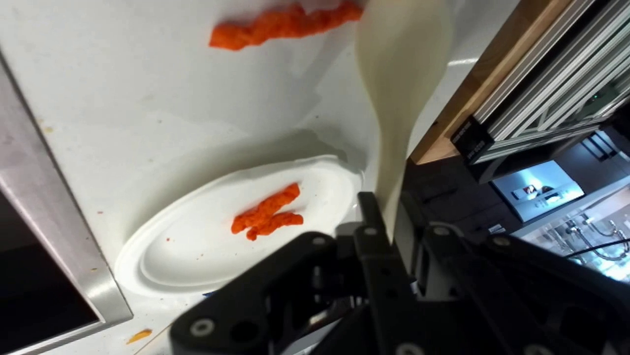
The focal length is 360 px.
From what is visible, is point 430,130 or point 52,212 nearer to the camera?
point 52,212

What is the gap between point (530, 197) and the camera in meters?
1.799

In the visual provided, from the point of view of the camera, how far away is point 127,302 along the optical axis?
245 millimetres

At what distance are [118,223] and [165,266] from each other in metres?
0.057

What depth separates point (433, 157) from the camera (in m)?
0.415

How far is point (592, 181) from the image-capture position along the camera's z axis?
6.766 feet

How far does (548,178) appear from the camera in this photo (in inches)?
74.35

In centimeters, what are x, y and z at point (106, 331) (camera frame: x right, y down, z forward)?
(-15.6, 11.2, 26.7)

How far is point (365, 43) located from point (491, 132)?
0.847ft

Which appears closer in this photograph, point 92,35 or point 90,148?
point 92,35

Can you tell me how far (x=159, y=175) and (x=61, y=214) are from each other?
0.040 m

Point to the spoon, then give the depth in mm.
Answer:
[397,114], 145 mm

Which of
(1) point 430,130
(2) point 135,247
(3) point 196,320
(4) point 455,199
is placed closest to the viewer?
(3) point 196,320

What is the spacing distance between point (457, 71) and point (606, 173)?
8.269 ft

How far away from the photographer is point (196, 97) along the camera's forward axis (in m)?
0.129

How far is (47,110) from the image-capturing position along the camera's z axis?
4.20 inches

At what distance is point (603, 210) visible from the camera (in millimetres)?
2434

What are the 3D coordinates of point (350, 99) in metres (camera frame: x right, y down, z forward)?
(0.016, -0.038, 0.172)
